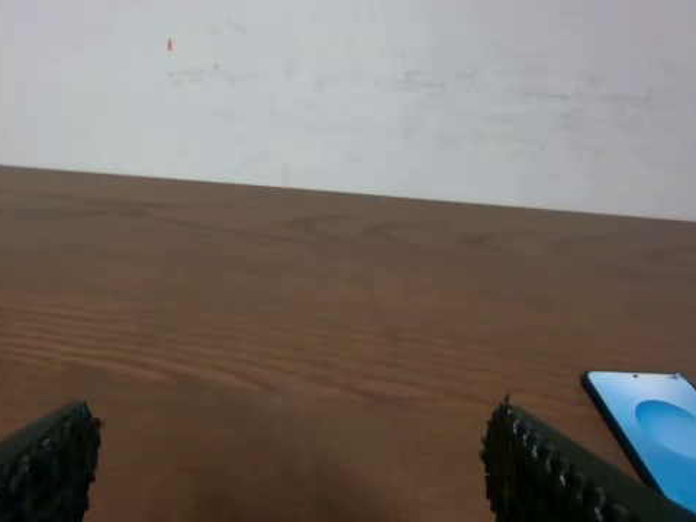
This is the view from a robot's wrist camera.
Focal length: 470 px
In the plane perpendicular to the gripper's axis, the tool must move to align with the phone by 24 cm right and 16 cm down.
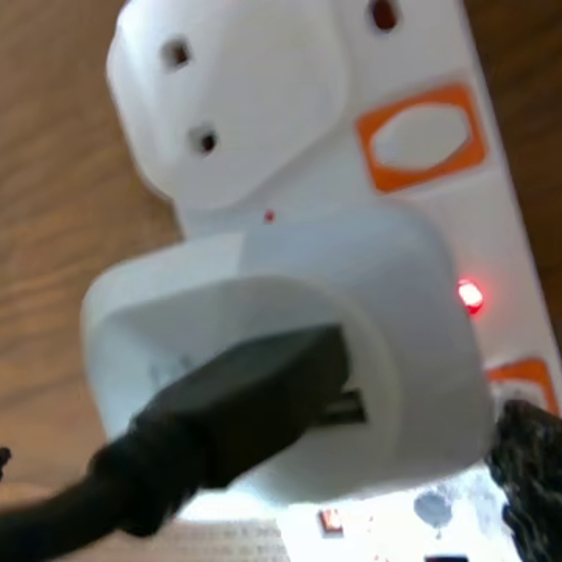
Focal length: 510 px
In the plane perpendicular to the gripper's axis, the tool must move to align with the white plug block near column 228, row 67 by 0 cm right and 7 cm up.
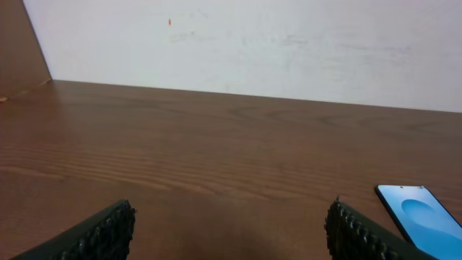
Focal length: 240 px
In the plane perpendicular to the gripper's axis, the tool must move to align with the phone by 24 cm right and 16 cm down.
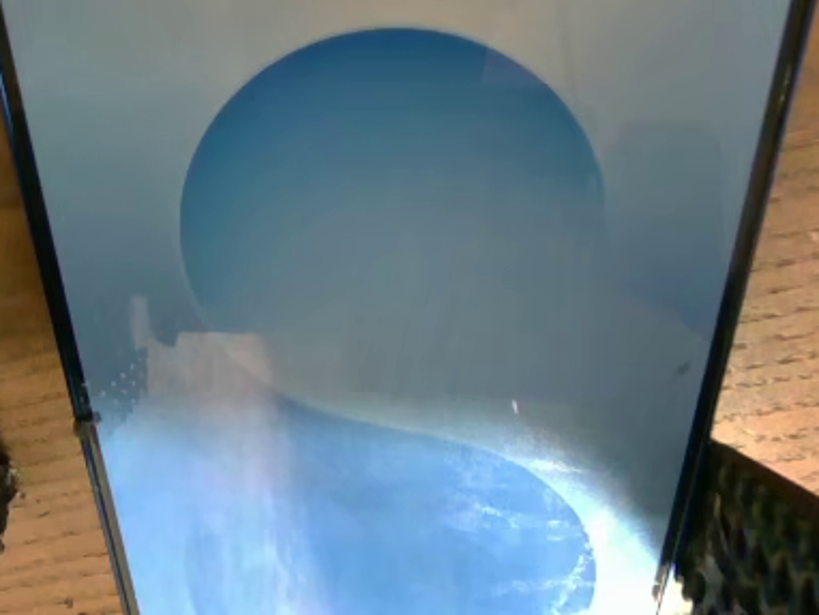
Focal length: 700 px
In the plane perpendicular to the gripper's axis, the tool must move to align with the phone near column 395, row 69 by 1 cm right and 6 cm up.
